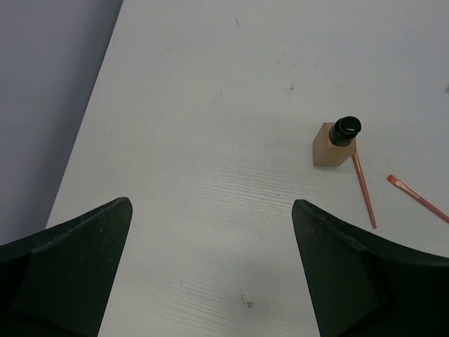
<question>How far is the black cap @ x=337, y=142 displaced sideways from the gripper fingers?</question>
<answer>11.6 centimeters right</answer>
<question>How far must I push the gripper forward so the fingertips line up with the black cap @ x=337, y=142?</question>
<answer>10.7 centimeters</answer>
